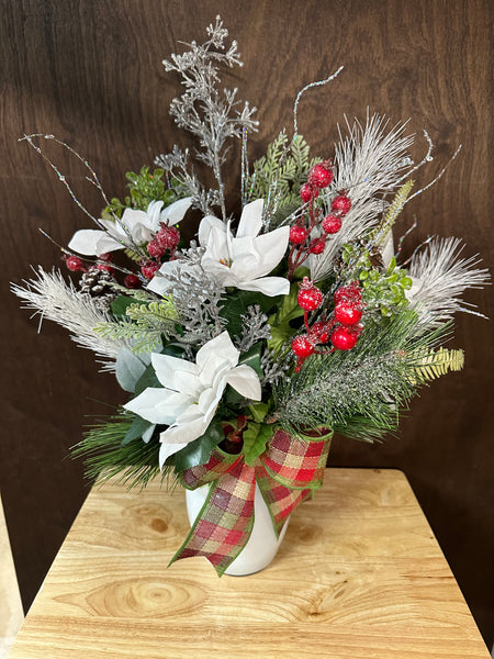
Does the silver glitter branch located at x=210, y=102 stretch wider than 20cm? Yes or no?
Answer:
No
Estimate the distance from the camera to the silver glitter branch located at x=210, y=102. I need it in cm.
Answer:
~85.4cm
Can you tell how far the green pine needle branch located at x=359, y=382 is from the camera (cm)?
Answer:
~82.5cm
